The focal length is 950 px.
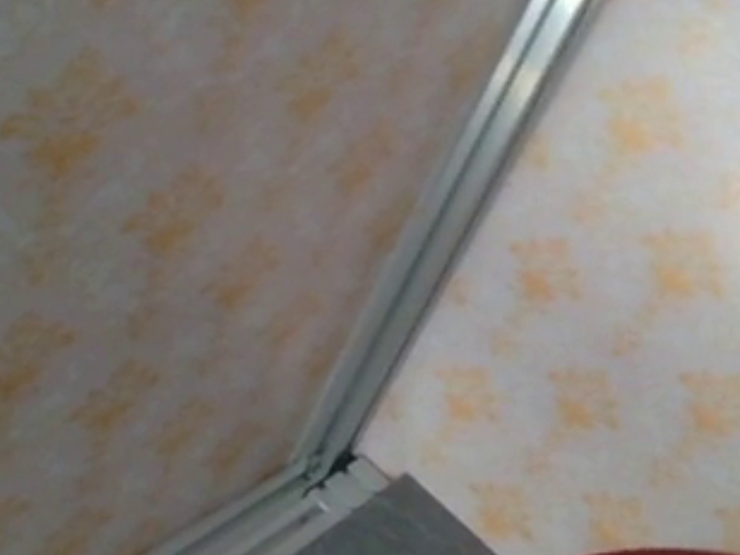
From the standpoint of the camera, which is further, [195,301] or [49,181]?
[195,301]

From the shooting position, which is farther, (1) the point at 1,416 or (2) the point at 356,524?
(2) the point at 356,524

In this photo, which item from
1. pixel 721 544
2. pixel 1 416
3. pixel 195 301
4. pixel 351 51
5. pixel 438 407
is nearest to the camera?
pixel 1 416

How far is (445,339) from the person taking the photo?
2.325 feet

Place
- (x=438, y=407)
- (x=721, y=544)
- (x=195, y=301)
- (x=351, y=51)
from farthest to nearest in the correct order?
1. (x=438, y=407)
2. (x=721, y=544)
3. (x=195, y=301)
4. (x=351, y=51)

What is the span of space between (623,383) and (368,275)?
0.188 m

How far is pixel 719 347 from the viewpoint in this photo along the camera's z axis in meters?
0.585

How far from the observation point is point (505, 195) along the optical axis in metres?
0.647

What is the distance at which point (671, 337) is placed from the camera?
603mm

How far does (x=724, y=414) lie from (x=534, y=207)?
0.182 m

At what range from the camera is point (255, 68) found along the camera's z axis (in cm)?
41.2

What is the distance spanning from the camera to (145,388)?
0.515m

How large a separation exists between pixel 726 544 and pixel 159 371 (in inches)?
15.26

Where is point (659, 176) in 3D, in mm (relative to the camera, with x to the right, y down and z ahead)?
(178, -61, 580)

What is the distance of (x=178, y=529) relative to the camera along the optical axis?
2.264 ft

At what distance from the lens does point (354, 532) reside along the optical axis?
692 mm

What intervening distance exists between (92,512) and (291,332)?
168 millimetres

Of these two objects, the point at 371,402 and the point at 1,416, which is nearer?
the point at 1,416

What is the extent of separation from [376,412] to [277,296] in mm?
229

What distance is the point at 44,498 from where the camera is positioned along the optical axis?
50.9 cm

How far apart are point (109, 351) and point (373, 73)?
0.193m

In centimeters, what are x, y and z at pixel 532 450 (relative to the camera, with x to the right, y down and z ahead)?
(11.9, 12.8, 68.8)

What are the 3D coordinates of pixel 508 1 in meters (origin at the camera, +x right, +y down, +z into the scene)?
(0.080, -0.159, 0.552)
